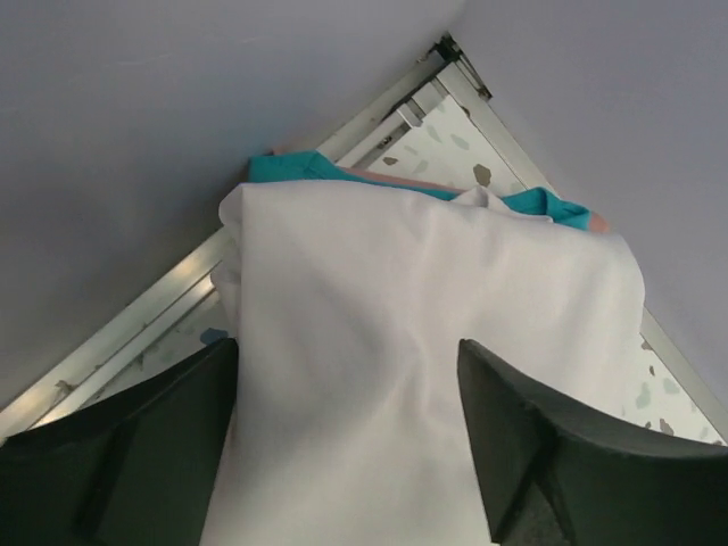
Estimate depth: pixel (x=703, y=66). roughly 23.6 centimetres
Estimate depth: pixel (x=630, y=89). roughly 27.2 centimetres
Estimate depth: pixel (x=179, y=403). roughly 10.1 centimetres
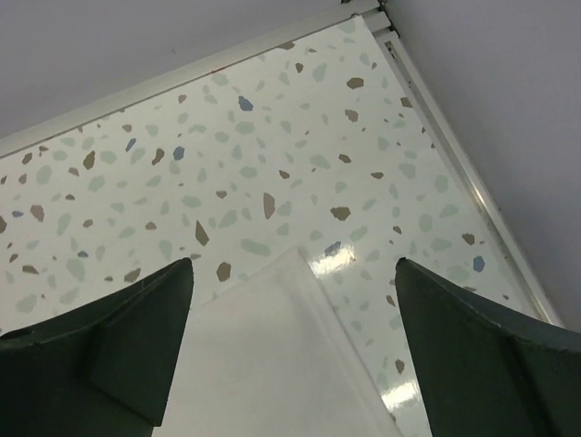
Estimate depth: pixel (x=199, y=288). roughly 36.0 centimetres
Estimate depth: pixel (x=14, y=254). roughly 37.1 centimetres
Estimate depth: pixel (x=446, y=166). roughly 38.8 centimetres
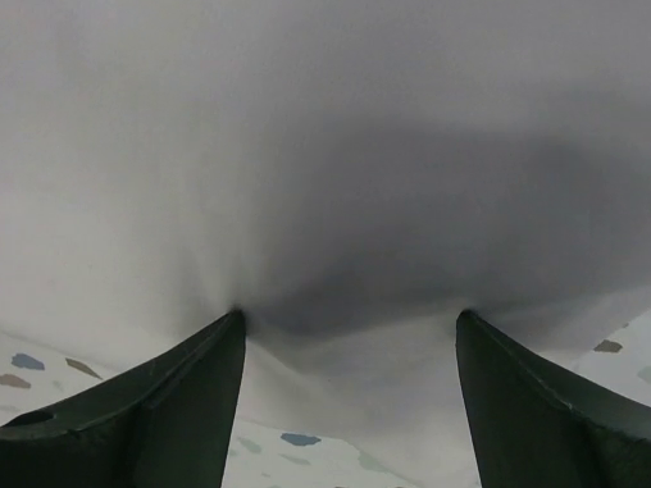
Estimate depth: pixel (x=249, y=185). roughly 12.6 centimetres
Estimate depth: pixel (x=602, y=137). roughly 10.8 centimetres
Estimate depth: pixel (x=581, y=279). roughly 12.8 centimetres
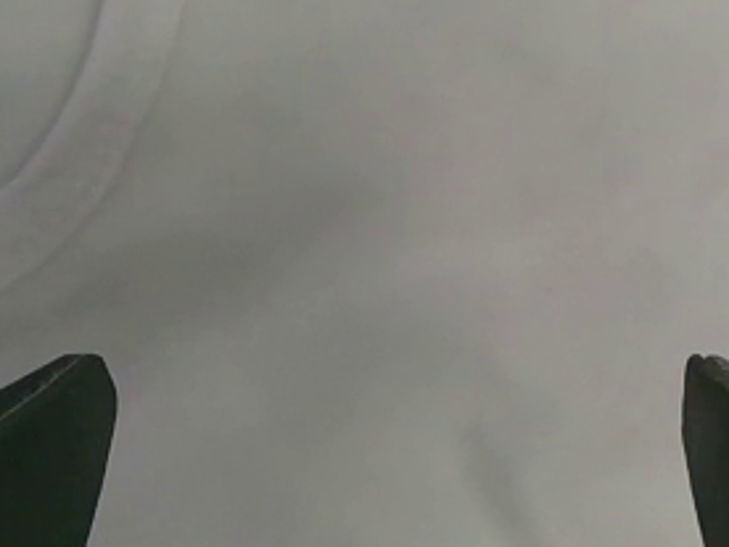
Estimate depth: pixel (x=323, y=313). roughly 21.0 centimetres
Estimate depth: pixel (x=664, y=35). roughly 21.9 centimetres
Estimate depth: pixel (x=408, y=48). roughly 20.1 centimetres
